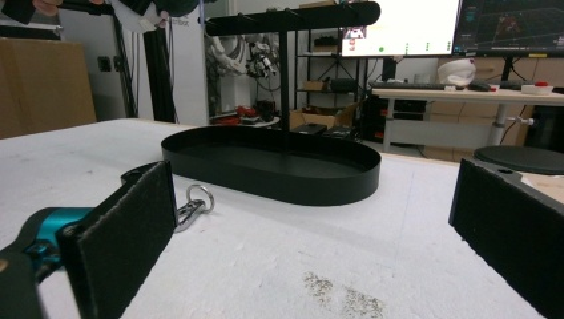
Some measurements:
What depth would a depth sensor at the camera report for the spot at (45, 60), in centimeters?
170.1 cm
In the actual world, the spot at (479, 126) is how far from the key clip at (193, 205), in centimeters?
189.6 cm
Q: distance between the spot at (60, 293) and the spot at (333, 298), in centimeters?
16.8 cm
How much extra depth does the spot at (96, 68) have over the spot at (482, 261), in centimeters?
188.2 cm
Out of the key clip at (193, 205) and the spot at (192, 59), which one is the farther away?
the spot at (192, 59)
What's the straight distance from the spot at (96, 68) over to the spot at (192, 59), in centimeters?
68.8 cm
